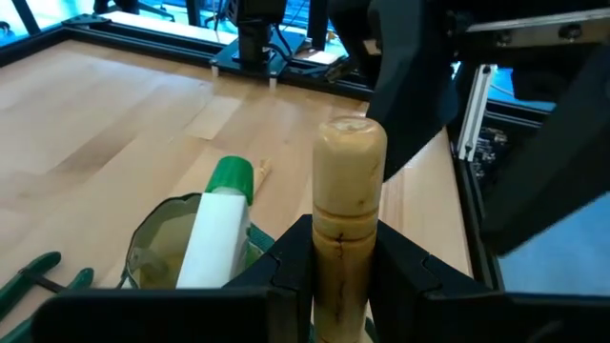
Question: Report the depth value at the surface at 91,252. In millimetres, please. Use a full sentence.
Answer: Along the camera's viewing axis, the surface at 91,252 is 280 millimetres out.

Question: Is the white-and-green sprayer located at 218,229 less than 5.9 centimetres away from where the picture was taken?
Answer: no

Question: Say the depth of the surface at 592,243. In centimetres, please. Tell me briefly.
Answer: The surface at 592,243 sits 142 centimetres from the camera.

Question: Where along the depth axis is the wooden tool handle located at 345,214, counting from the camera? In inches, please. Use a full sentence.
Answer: Seen from the camera, the wooden tool handle located at 345,214 lies at a depth of 3 inches.

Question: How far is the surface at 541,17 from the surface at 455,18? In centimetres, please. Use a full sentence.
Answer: The surface at 541,17 and the surface at 455,18 are 3 centimetres apart.

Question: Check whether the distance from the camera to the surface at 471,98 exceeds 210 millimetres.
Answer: yes

